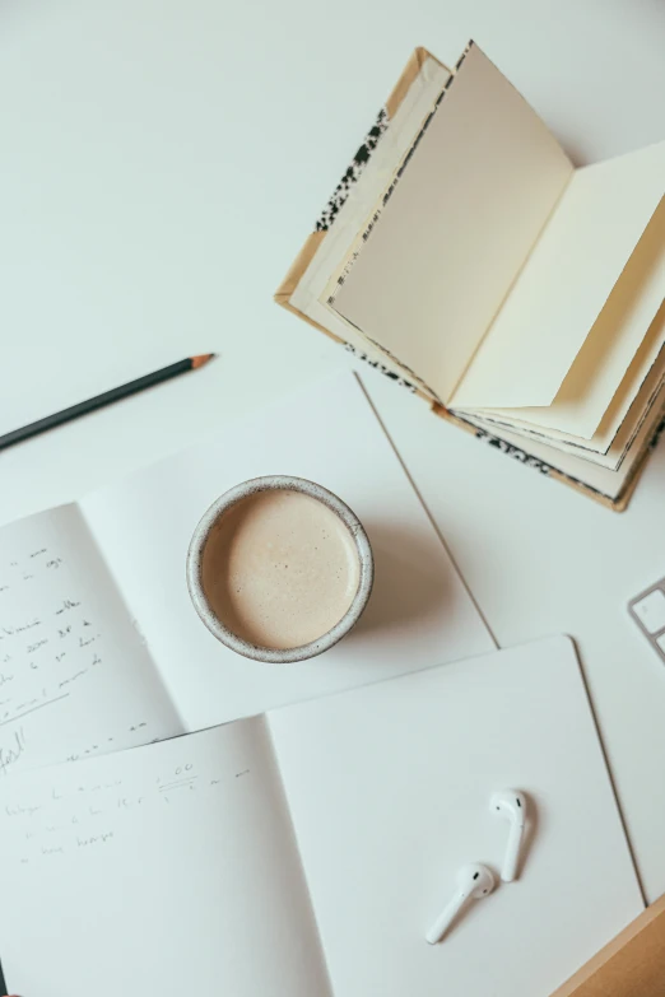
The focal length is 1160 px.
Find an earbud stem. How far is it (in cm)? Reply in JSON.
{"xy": [512, 853], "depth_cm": 50.8}
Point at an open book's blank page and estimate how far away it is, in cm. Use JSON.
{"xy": [328, 459], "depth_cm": 51.5}
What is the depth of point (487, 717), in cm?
51.4
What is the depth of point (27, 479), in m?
0.52
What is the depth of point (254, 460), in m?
0.52
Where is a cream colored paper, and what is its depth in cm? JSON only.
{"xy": [456, 227], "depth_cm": 47.1}
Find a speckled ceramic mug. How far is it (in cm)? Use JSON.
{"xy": [279, 569], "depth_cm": 48.3}
